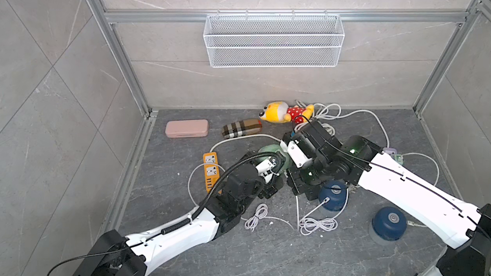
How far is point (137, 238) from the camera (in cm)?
46.9
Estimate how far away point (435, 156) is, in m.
1.14
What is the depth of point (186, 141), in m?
1.12
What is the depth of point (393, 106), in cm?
127.4
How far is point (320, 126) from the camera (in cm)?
58.0
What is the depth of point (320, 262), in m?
0.84
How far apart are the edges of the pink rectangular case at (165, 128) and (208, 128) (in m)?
0.17
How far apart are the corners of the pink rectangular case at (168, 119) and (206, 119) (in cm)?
15.9
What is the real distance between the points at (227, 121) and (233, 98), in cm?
11.1
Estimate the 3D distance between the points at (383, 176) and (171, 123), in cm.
90.2
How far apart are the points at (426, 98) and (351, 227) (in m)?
0.67
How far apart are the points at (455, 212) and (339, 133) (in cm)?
71.8
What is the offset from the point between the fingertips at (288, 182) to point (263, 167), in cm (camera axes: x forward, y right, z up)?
-3.0, -6.7, 4.3
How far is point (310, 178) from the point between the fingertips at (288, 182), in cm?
13.5
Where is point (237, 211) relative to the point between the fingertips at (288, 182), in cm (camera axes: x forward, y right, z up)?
-11.7, -12.4, -4.5
